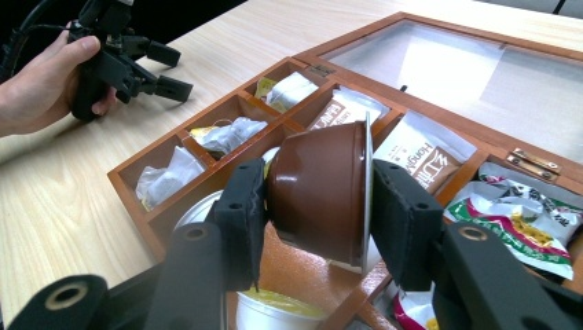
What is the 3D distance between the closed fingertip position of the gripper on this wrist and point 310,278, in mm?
115

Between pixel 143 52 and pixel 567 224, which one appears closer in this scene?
pixel 567 224

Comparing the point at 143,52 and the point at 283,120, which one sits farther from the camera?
the point at 143,52

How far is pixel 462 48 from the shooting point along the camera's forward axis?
0.325 meters

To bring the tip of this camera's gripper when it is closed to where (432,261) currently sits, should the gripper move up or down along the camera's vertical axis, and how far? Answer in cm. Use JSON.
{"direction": "down", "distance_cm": 1.7}

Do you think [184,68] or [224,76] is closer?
[224,76]

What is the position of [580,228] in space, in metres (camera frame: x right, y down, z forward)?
(0.155, 0.034, 0.159)

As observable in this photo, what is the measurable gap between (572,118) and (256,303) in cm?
27.2

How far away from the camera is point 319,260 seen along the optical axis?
0.209m

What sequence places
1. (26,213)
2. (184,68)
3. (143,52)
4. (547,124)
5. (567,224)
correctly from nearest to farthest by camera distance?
1. (567,224)
2. (547,124)
3. (26,213)
4. (143,52)
5. (184,68)

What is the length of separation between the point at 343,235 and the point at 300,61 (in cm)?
24.1

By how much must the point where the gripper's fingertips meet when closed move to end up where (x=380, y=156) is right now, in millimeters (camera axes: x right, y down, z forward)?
(53, -12, 94)

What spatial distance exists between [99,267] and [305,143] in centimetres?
23.3

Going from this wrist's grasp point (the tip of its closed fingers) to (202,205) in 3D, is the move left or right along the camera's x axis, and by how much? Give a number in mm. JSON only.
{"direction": "left", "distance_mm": 67}

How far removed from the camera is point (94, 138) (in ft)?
1.154

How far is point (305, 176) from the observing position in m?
0.089

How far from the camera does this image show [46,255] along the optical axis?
256 millimetres

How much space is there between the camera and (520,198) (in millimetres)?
167

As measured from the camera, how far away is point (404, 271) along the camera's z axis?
75 millimetres

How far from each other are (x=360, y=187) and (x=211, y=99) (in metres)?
0.317

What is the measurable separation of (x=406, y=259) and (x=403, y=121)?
155 mm

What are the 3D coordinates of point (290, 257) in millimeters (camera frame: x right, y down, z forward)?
(0, 67, 214)

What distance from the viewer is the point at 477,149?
7.28 inches

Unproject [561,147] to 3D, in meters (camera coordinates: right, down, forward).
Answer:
(0.196, -0.012, 0.214)

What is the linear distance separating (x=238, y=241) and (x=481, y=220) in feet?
0.485

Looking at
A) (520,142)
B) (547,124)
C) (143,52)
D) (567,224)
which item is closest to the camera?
(567,224)

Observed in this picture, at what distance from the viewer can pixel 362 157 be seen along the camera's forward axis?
0.084 metres
